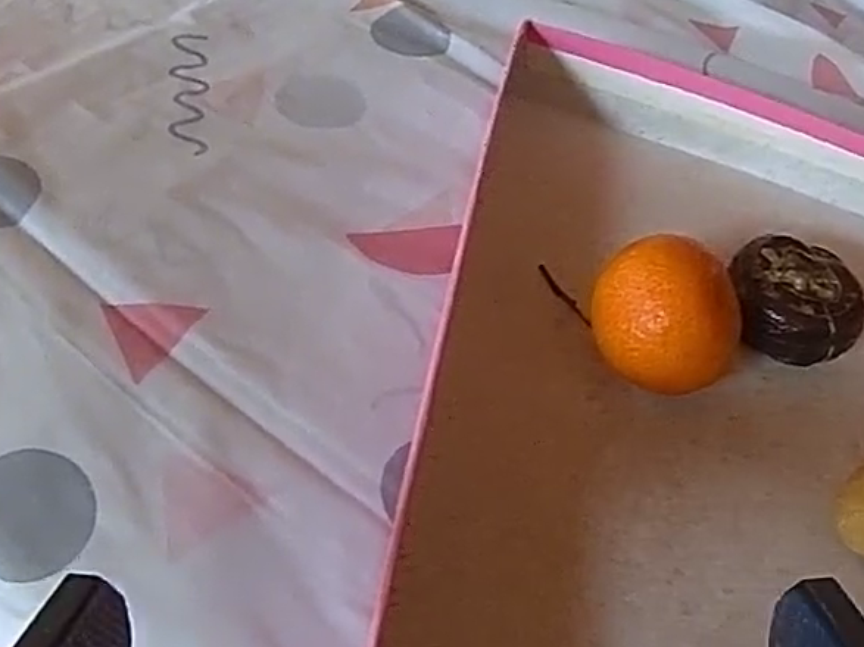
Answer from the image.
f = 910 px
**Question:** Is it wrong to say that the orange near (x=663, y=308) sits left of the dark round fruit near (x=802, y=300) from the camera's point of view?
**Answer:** No.

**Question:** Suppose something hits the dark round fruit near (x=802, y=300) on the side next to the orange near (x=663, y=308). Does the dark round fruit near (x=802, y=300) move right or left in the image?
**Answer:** Right.

